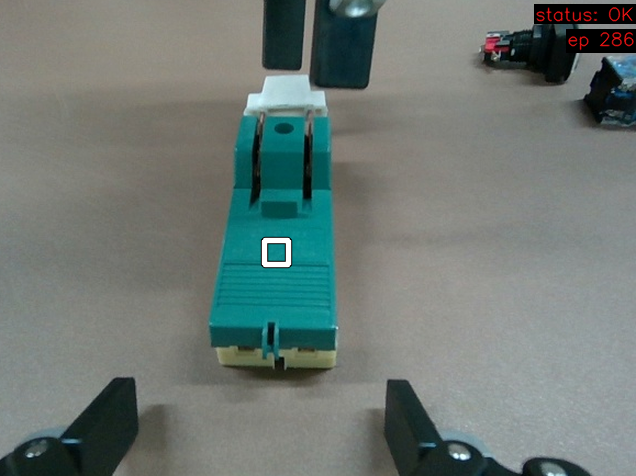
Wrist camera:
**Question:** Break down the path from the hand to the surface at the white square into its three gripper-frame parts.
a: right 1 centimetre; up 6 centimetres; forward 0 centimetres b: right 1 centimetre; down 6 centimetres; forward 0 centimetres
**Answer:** a

